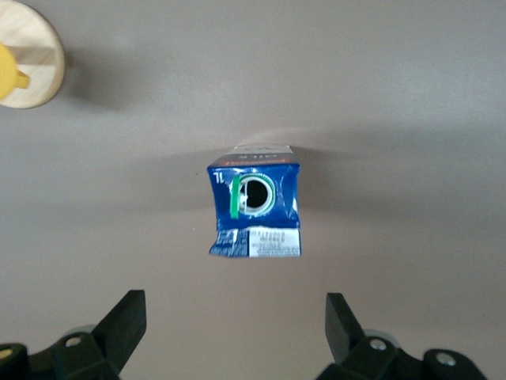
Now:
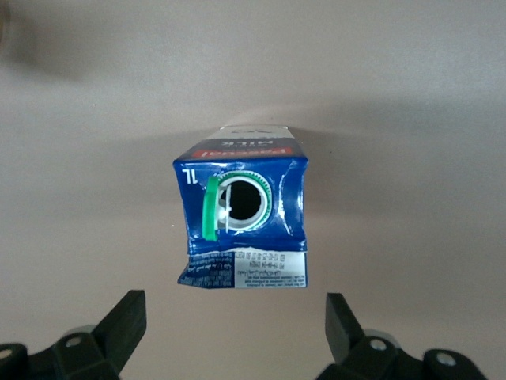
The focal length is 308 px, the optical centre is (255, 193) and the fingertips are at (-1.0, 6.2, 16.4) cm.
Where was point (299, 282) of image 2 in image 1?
[295, 252]
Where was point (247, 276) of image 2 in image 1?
[258, 248]
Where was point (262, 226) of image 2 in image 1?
[268, 212]
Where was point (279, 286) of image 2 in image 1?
[281, 256]
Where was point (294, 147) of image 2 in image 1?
[291, 158]
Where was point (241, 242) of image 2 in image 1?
[254, 223]
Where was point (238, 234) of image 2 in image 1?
[251, 218]
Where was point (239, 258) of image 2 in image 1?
[252, 235]
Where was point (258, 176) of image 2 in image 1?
[265, 176]
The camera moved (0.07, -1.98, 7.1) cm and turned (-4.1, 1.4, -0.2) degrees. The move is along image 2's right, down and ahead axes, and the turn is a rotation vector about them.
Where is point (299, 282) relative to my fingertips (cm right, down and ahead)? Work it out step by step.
Match in image 1: (295, 252)
Lens distortion: small
With the camera's turn undone = (295, 252) rotated by (4.1, -1.4, 0.2) degrees = (287, 229)
Disparity in y = 229 - 282 = -53 px
Pixels from centre = 229 - 193 = 36 px
Depth = (focal length × move down - pixels from centre × move ahead) / disparity = (308 × (-1.98) - 36 × 7.1) / (-53) = (-609.84 - 255.6) / (-53) = -865.44 / (-53) = 16.3 cm
Right of the camera = (x - centre x) × depth / focal length = (299 - 255) × 16.3 / 308 = 2.3 cm
Down from the camera = (y - centre y) × depth / focal length = (282 - 193) × 16.3 / 308 = 4.7 cm
From the fingertips = (right, down, depth) - fingertips = (2.3, 4.7, 16.3) - (-1.0, 6.2, 16.4) = (3.3, -1.5, -0.1) cm
If I closed now, would that point be between the fingertips? maybe
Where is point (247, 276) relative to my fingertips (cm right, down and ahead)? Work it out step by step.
Match in image 1: (258, 248)
Lens distortion: small
With the camera's turn undone = (258, 248) rotated by (4.1, -1.4, 0.2) degrees = (250, 226)
Disparity in y = 226 - 276 = -50 px
Pixels from centre = 226 - 193 = 33 px
Depth = (focal length × move down - pixels from centre × move ahead) / disparity = (308 × (-1.98) - 33 × 7.1) / (-50) = (-609.84 - 234.3) / (-50) = -844.14 / (-50) = 16.9 cm
Right of the camera = (x - centre x) × depth / focal length = (247 - 255) × 16.9 / 308 = -0.4 cm
Down from the camera = (y - centre y) × depth / focal length = (276 - 193) × 16.9 / 308 = 4.6 cm
From the fingertips = (right, down, depth) - fingertips = (-0.4, 4.6, 16.9) - (-1.0, 6.2, 16.4) = (0.6, -1.6, 0.5) cm
If I closed now, would that point be between the fingertips? maybe
